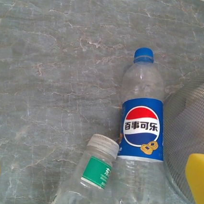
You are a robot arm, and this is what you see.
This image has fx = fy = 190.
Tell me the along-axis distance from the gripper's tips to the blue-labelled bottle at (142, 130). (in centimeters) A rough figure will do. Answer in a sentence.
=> It's 12 cm.
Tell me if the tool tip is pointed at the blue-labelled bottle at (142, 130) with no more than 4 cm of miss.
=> No
